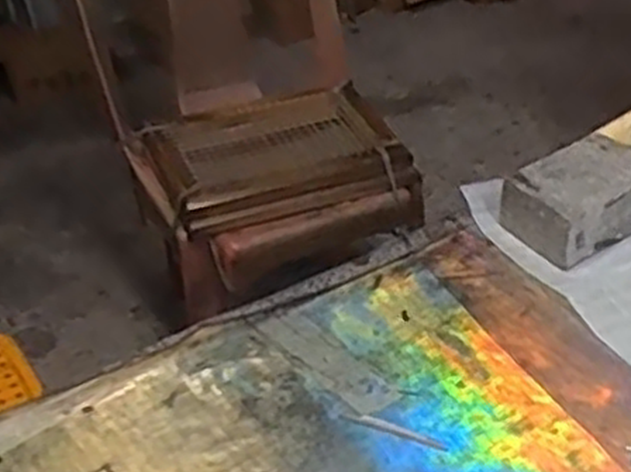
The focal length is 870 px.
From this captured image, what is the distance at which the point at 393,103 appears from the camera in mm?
2103

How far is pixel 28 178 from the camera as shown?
68.36 inches

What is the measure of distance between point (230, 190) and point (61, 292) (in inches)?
21.42

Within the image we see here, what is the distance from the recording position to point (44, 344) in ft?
5.113

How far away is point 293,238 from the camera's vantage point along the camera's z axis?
1.182m

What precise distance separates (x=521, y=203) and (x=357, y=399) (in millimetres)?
272

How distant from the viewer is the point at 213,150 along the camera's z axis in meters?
1.348

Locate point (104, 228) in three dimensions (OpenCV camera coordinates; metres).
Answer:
(-0.394, -0.008, 1.759)

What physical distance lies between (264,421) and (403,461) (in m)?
0.117

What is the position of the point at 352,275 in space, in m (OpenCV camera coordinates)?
(0.037, 0.038, 0.821)

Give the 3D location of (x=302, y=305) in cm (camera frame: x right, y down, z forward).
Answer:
(-1.0, 6.3, 79.3)

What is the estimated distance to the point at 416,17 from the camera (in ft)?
7.968

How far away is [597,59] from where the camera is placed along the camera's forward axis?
2.469 meters

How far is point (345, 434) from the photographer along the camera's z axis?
2.188ft

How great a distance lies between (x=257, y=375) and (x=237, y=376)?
0.052ft

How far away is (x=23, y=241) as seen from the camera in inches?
67.79

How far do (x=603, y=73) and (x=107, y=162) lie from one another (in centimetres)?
146.1

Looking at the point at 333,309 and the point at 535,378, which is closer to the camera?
the point at 535,378

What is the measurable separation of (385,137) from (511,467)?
0.694m
